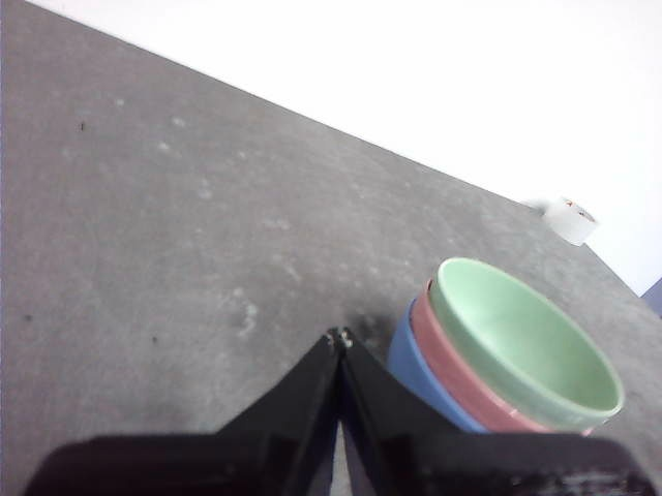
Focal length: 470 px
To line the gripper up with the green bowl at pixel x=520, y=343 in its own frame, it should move 15.7 centimeters to the right and 14.7 centimeters down.
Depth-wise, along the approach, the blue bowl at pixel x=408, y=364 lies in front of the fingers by 15.6 centimeters.
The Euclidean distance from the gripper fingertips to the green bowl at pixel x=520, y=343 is 32.0 centimeters.
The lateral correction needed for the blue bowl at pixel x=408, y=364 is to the right.
